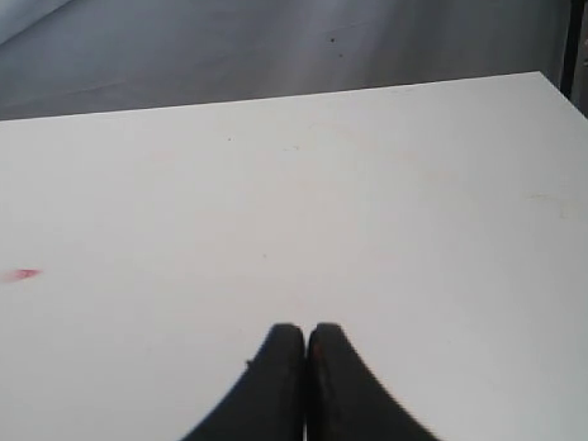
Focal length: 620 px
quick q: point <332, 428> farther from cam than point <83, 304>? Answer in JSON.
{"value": false}
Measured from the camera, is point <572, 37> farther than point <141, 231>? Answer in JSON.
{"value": true}
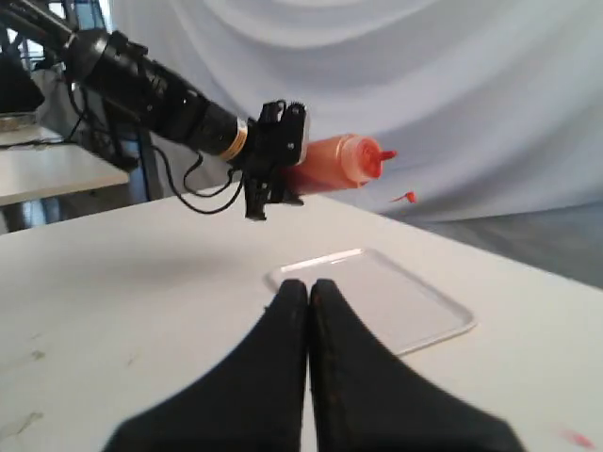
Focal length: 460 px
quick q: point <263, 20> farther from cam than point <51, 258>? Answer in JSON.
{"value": true}
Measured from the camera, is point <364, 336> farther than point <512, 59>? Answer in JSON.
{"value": false}
